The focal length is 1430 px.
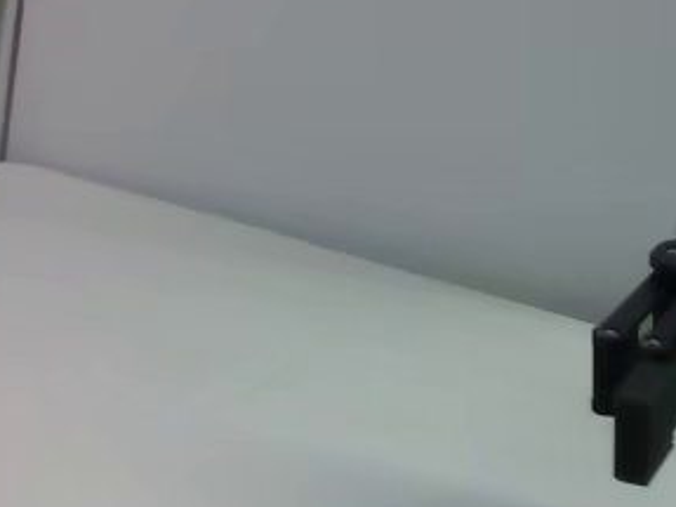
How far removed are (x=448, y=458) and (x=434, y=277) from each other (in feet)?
0.896

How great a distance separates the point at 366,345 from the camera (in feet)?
2.259

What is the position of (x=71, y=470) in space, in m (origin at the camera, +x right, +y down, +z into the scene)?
(-0.093, 0.076, 0.511)

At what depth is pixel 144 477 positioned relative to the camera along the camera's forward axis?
0.517m

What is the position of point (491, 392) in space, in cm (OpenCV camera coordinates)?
(7.1, 6.5, 66.2)

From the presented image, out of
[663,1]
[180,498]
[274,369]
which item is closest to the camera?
[180,498]

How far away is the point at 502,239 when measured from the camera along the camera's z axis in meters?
0.830

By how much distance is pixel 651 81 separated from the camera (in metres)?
0.790

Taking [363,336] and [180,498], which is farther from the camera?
[363,336]

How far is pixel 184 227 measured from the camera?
0.820 metres

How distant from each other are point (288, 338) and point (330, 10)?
0.227m

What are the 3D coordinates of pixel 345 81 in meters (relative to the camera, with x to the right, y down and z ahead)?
(0.004, -0.098, 0.828)

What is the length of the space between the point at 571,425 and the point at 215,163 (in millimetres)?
308

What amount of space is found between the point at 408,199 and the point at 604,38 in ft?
0.474

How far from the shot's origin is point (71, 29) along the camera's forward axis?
2.808 feet

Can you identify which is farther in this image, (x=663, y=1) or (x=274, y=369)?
(x=663, y=1)

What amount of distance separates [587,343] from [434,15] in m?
0.203

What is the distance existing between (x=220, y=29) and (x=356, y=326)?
21.9 cm

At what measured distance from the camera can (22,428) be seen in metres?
0.537

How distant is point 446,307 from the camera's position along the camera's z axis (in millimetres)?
770

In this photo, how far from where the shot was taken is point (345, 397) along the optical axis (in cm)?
62.2

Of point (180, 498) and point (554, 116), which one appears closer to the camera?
point (180, 498)

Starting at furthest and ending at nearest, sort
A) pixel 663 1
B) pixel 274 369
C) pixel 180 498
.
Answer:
pixel 663 1 → pixel 274 369 → pixel 180 498
